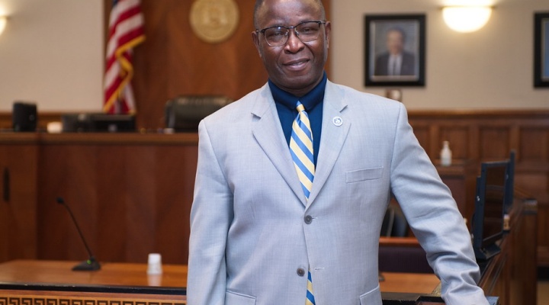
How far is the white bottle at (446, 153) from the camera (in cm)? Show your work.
Endpoints: (446, 140), (445, 166)
Physical span ≈ 21.4 cm
Span in pixels = √((446 - 445)² + (166 - 140)²) = 26 px
Focal length ≈ 760 px
Distance = focal length × physical span / span in pixels = 760 × 21.4 / 26 = 625.5 cm
